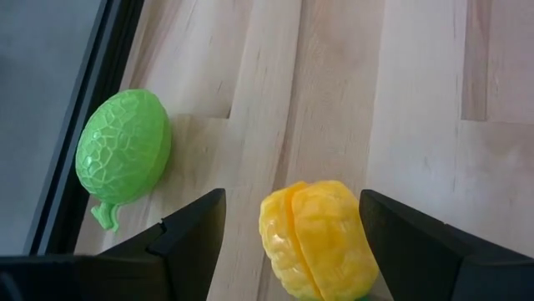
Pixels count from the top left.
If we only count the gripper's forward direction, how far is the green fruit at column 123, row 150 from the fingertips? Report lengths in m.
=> It's 0.037 meters.
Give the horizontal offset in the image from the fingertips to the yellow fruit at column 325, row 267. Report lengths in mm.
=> Around 13 millimeters right.
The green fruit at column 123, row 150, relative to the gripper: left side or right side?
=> The green fruit at column 123, row 150? left.
